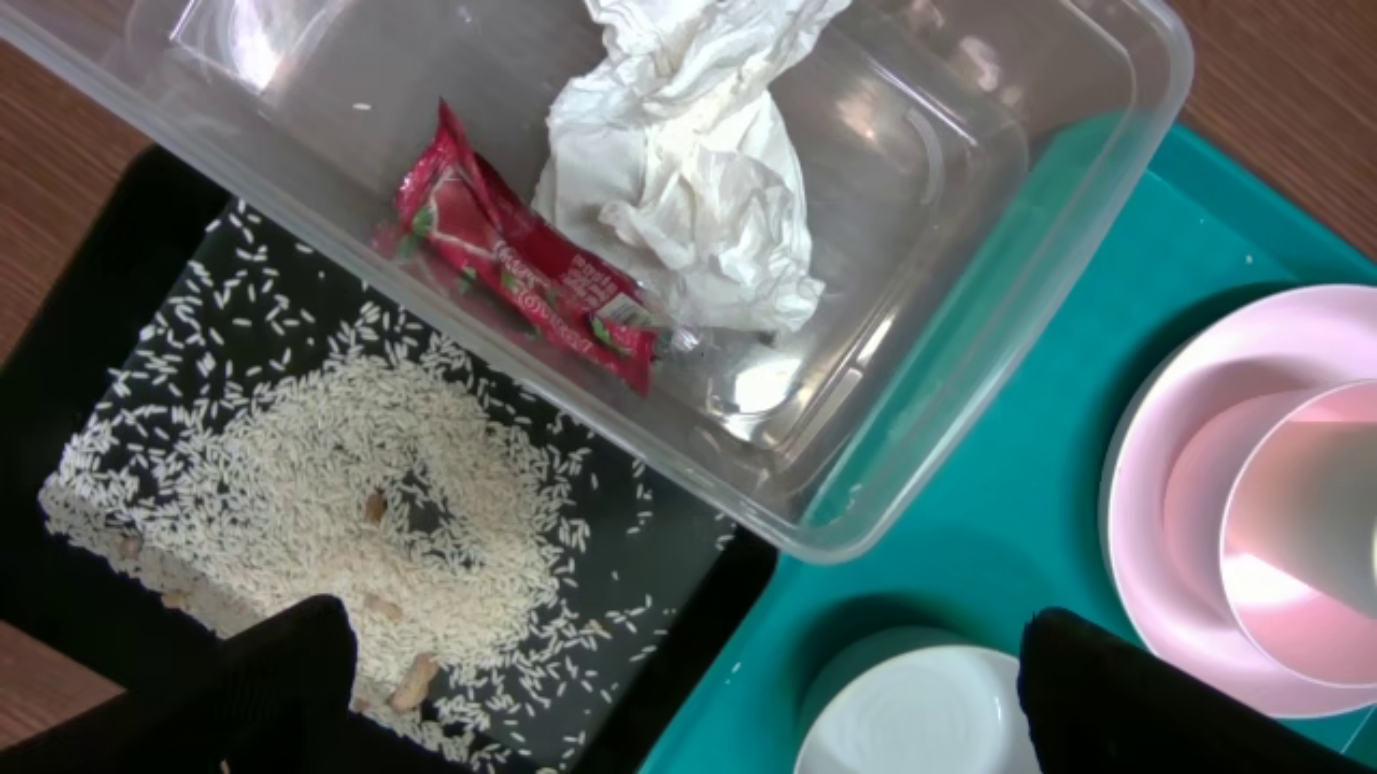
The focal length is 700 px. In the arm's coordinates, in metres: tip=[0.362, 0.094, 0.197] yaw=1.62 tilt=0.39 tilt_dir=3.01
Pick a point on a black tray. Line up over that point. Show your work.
Black tray: pixel (82, 609)
Where the gripper would land: (661, 481)
Gap right in the picture ≈ -0.236 m
Gap up in the picture ≈ -0.072 m
Picture right, in the arm's axes = (cos(yaw), sin(yaw)) = (cos(1.62), sin(1.62)) = (-0.049, 0.999)
Picture up, in the arm's axes = (-sin(yaw), cos(yaw)) = (-0.999, -0.049)
Move = gap right * picture right + gap up * picture up = -0.236 * (-0.049, 0.999) + (-0.072) * (-0.999, -0.049) = (0.083, -0.232) m
Target = tip + move = (0.362, 0.094) + (0.083, -0.232) = (0.445, -0.138) m
Length of the move = sqrt(0.083^2 + (-0.232)^2) = 0.246 m
Lined up before the move (within 0.02 m)? 0.246 >= 0.02, so no
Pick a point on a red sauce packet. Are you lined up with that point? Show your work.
Red sauce packet: pixel (461, 211)
Where the gripper would land: (661, 481)
Gap right in the picture ≈ -0.072 m
Gap up in the picture ≈ 0.087 m
Picture right, in the arm's axes = (cos(yaw), sin(yaw)) = (cos(1.62), sin(1.62)) = (-0.049, 0.999)
Picture up, in the arm's axes = (-sin(yaw), cos(yaw)) = (-0.999, -0.049)
Move = gap right * picture right + gap up * picture up = -0.072 * (-0.049, 0.999) + 0.087 * (-0.999, -0.049) = (-0.083, -0.076) m
Target = tip + move = (0.362, 0.094) + (-0.083, -0.076) = (0.279, 0.018) m
Length of the move = sqrt((-0.083)^2 + (-0.076)^2) = 0.113 m
Lined up (within 0.02 m)? 0.113 >= 0.02, so no
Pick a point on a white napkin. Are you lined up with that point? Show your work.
White napkin: pixel (672, 181)
Where the gripper would land: (661, 481)
Gap right in the picture ≈ 0.006 m
Gap up in the picture ≈ 0.097 m
Picture right, in the arm's axes = (cos(yaw), sin(yaw)) = (cos(1.62), sin(1.62)) = (-0.049, 0.999)
Picture up, in the arm's axes = (-sin(yaw), cos(yaw)) = (-0.999, -0.049)
Move = gap right * picture right + gap up * picture up = 0.006 * (-0.049, 0.999) + 0.097 * (-0.999, -0.049) = (-0.097, 0.001) m
Target = tip + move = (0.362, 0.094) + (-0.097, 0.001) = (0.265, 0.095) m
Length of the move = sqrt((-0.097)^2 + 0.001^2) = 0.097 m
Lined up (within 0.02 m)? 0.097 >= 0.02, so no
